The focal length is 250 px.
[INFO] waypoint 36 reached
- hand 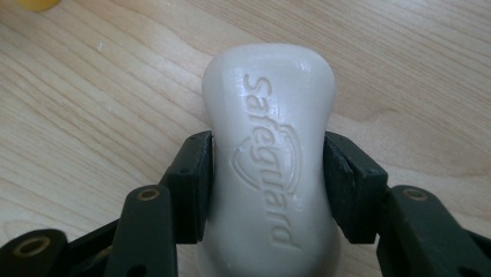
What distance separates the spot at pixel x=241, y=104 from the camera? ~8.2 centimeters.
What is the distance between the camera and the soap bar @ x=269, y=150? ~8.0 centimeters.
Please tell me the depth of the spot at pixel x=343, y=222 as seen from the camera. ~7.7 centimeters.
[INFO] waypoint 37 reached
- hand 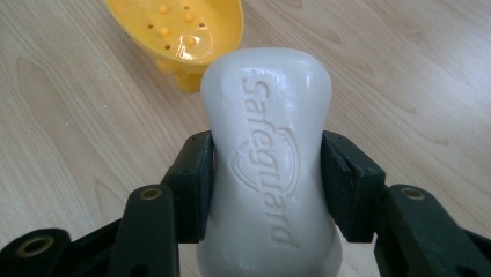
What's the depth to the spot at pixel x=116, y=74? ~20.1 centimeters.
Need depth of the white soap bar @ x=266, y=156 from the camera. ~8.2 centimeters.
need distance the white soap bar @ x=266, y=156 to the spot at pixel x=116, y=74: ~17.2 centimeters.
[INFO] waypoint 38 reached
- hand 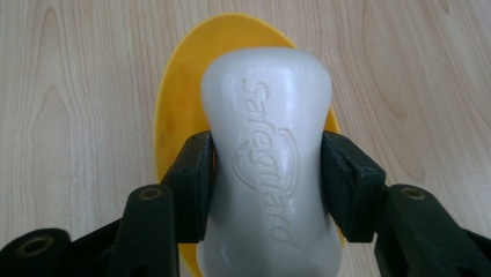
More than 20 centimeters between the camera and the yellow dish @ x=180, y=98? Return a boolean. False
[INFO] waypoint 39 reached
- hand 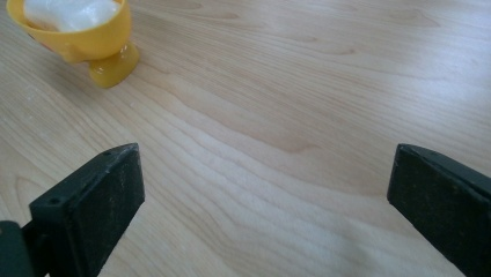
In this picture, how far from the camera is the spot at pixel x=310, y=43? ~21.1 centimeters.
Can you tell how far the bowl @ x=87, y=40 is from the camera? ~17.0 centimeters.
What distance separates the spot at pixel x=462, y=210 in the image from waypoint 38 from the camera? ~15.3 centimeters.
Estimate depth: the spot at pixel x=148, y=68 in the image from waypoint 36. ~11.9 centimeters.
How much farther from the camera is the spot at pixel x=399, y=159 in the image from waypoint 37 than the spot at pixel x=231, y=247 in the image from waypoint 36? 10.7 centimeters.
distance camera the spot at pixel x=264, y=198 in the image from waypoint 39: ~14.0 centimeters.
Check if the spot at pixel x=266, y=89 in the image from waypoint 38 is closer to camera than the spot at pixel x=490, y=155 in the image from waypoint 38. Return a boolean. True
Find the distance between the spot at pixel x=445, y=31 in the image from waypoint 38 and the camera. ~18.2 centimeters.
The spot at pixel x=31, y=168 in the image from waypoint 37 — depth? ~17.7 centimeters.
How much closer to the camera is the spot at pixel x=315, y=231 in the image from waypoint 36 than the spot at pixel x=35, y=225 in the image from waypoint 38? 6.4 centimeters.
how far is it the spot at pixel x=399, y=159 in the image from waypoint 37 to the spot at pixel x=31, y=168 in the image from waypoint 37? ~26.5 centimeters.
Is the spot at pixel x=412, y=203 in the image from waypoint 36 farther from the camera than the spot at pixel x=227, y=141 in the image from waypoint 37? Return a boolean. False
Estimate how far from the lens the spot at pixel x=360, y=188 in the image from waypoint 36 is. ~6.9 centimeters.
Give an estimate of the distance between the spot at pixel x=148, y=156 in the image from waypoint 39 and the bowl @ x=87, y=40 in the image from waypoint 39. ~9.0 centimeters.
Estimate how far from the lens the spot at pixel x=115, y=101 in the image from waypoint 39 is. ~20.0 centimeters.
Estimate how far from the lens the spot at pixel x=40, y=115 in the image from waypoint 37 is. ~18.9 centimeters.
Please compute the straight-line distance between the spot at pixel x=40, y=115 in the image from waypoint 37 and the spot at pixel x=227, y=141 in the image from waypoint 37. ~18.2 centimeters.
